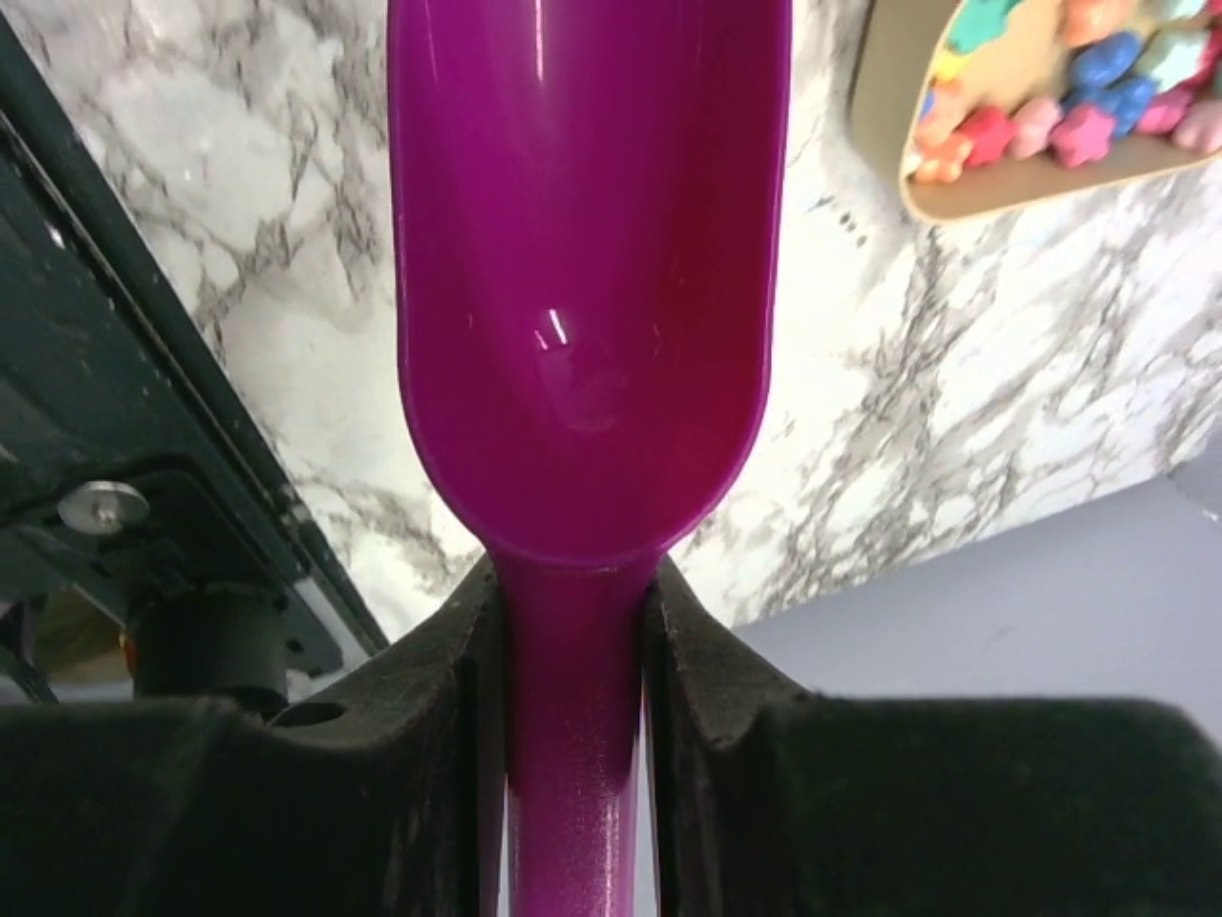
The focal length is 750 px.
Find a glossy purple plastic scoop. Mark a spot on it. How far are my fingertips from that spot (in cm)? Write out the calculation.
Where the fingertips would meet: at (587, 562), depth ≈ 14.9 cm
Glossy purple plastic scoop: at (583, 287), depth ≈ 12.6 cm
Forward = object depth - fingertip depth = 12.6 - 14.9 = -2.3 cm
Right of the fingertips ≈ 0.0 cm
Down from the fingertips ≈ -4.9 cm
Total distance = sqrt(forward^2 + right^2 + down^2) = sqrt((-2.3)^2 + 0.0^2 + (-4.9)^2) = 5.4 cm
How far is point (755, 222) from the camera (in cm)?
11.3
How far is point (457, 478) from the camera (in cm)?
11.7
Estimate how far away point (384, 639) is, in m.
0.45
